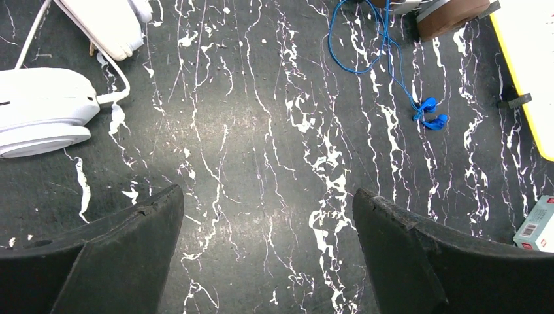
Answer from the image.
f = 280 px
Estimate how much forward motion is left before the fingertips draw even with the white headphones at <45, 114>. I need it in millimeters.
54 millimeters
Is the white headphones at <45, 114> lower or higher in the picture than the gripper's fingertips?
higher
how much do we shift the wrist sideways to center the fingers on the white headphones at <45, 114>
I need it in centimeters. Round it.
left 14 centimeters
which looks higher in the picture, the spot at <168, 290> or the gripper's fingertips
the gripper's fingertips
